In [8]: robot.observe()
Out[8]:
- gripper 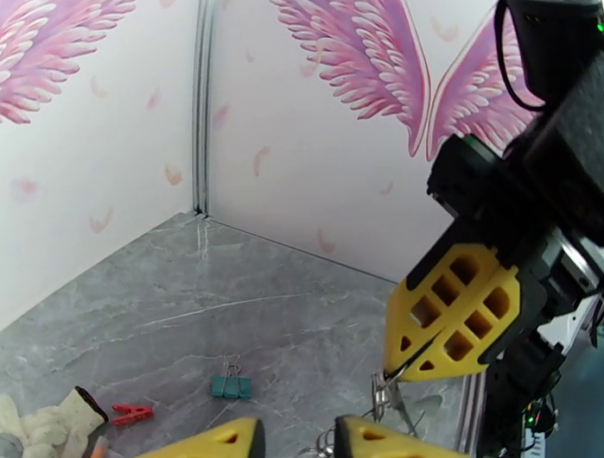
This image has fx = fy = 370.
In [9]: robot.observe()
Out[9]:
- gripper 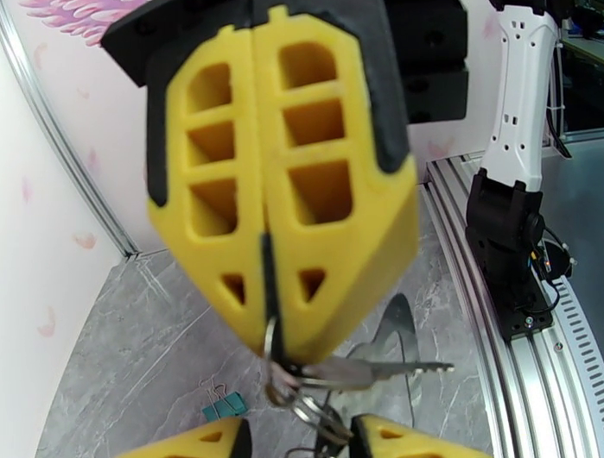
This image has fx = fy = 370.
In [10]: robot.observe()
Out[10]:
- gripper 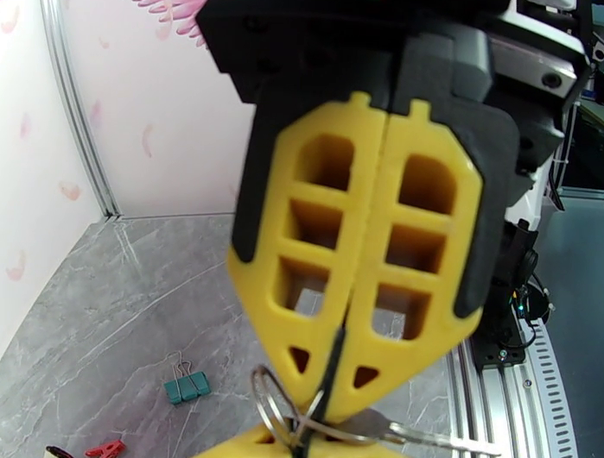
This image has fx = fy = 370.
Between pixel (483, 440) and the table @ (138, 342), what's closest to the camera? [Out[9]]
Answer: pixel (483, 440)
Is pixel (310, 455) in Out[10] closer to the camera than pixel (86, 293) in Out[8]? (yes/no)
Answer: Yes
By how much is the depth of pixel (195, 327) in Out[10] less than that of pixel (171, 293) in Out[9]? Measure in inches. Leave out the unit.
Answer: 6.3
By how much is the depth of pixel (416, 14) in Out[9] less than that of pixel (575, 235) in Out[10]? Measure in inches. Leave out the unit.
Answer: 17.4
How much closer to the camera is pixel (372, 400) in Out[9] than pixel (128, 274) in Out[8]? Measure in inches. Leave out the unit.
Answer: 11.0
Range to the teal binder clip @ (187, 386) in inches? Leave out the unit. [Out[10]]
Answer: 15.0
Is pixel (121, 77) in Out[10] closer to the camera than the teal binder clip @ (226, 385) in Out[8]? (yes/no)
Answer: No
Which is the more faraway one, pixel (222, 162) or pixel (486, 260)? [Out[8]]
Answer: pixel (222, 162)
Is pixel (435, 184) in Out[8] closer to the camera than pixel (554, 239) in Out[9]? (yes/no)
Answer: Yes
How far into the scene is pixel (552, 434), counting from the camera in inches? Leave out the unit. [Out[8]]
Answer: 14.5
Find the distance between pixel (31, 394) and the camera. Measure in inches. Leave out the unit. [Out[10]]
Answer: 14.8
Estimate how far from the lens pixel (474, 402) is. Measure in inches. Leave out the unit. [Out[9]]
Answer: 12.1
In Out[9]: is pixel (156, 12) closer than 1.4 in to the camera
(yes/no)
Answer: No
